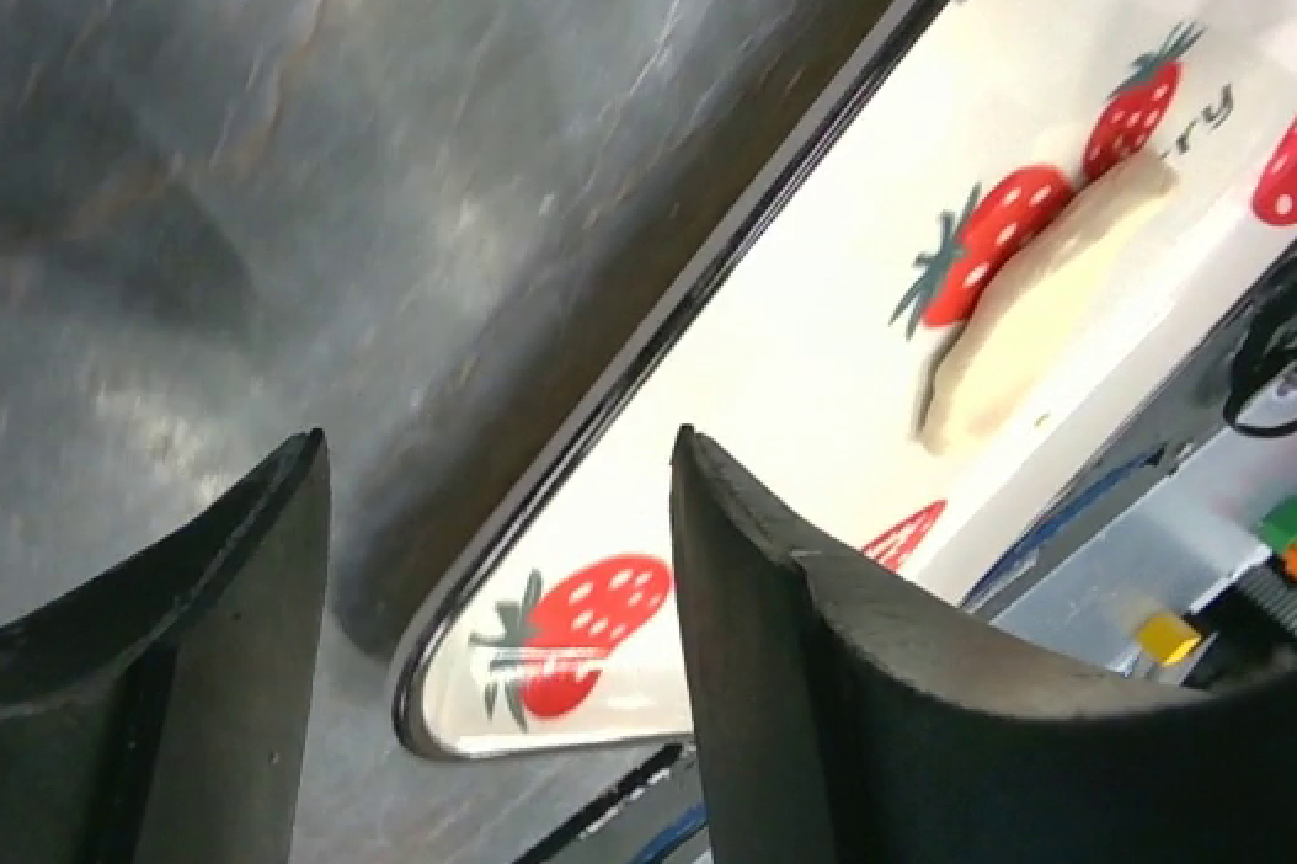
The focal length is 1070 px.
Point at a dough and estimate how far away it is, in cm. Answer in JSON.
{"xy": [1039, 304], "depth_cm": 27.5}
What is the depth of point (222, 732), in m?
0.087
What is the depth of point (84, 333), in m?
0.136
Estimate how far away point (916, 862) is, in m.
0.058
